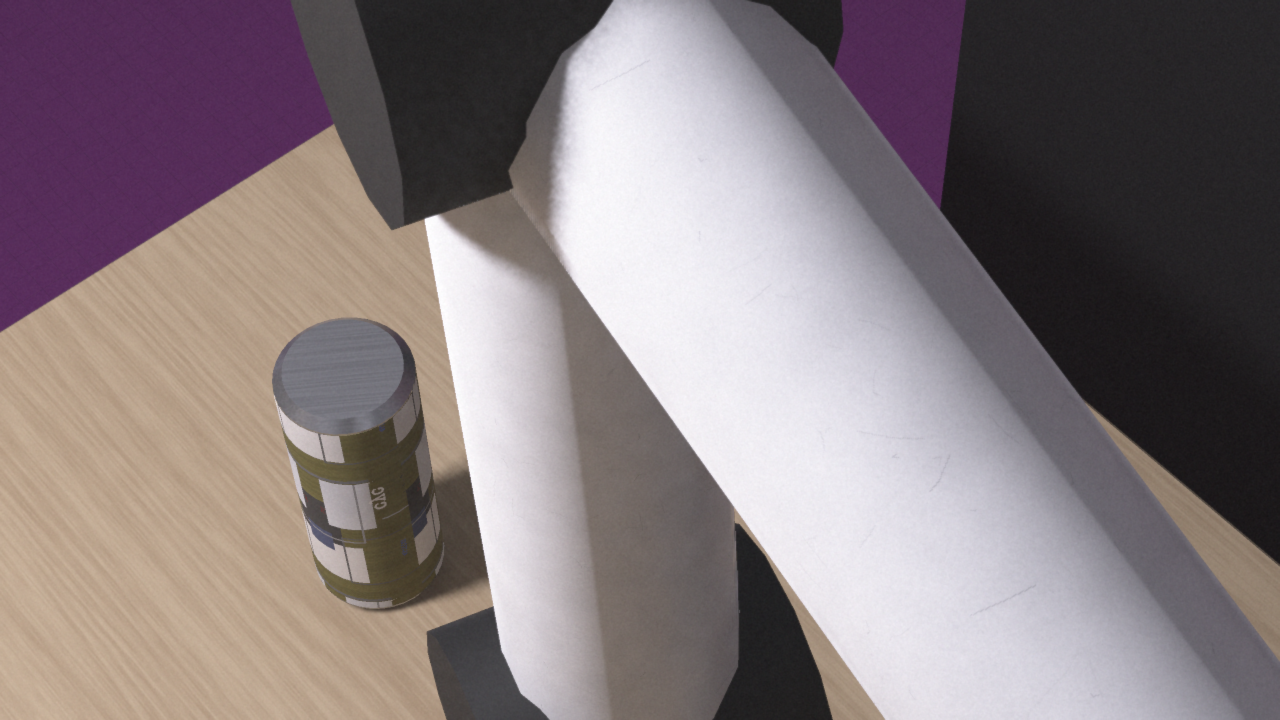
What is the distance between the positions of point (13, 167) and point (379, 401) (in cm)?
131.1

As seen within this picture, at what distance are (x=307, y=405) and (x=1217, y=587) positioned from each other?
1.524ft

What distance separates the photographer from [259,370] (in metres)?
1.08

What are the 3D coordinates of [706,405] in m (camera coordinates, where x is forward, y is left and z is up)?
(0.512, -0.014, -0.009)

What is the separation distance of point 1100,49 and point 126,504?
678mm

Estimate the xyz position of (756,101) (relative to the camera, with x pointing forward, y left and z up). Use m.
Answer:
(0.510, -0.024, 0.053)

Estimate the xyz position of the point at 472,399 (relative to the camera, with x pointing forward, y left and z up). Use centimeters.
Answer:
(63.5, 4.3, -1.0)

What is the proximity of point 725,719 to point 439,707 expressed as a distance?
0.26 m

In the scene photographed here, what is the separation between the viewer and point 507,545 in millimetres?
677

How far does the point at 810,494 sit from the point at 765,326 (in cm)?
3.5

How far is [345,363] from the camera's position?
914mm

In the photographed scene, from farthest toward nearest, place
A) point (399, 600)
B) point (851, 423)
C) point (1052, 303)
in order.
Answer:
point (1052, 303) → point (399, 600) → point (851, 423)

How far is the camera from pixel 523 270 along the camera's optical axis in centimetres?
58.0

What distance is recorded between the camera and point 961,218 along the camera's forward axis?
167.8 centimetres

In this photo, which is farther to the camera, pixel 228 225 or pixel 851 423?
pixel 228 225

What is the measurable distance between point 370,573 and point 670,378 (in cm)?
48.2

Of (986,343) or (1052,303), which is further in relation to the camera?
(1052,303)

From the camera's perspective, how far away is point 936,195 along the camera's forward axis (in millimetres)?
2087

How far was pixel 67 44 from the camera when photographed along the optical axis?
220.8cm

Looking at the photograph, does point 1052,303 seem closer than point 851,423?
No

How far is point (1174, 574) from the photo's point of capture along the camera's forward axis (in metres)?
0.49

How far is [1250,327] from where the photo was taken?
58.45 inches

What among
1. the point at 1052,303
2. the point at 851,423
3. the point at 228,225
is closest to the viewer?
the point at 851,423
